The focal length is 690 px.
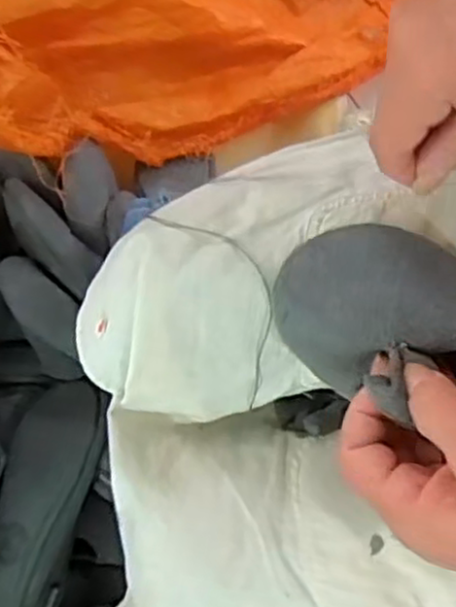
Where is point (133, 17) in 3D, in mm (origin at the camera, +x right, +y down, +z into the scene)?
(-106, -321, 750)

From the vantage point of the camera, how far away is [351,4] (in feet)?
2.657

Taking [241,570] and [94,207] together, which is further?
[94,207]

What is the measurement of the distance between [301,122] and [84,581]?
556mm

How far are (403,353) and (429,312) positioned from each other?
23 mm

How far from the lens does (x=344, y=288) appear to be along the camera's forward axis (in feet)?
1.099

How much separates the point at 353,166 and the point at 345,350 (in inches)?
4.62

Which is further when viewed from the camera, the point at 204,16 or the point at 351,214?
the point at 204,16

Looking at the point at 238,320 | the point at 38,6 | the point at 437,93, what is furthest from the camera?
the point at 38,6

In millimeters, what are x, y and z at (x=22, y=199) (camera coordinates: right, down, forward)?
(-214, -112, 742)

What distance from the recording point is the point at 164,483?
1.422 ft

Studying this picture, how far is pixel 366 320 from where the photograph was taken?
332 millimetres

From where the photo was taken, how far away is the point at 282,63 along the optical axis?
0.784 m

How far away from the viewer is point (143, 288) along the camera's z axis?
14.98 inches

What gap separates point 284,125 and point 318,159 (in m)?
0.410

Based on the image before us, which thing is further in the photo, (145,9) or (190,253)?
(145,9)

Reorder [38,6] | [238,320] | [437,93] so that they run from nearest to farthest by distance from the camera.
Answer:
[437,93] → [238,320] → [38,6]

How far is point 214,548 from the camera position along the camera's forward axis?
0.404 metres

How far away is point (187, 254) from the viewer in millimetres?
380

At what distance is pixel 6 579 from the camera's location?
2.352 ft

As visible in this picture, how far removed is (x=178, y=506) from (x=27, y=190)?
0.445 m

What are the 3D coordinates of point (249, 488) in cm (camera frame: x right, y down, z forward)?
(1.4, 10.2, 41.3)

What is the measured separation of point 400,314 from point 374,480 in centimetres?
7.5
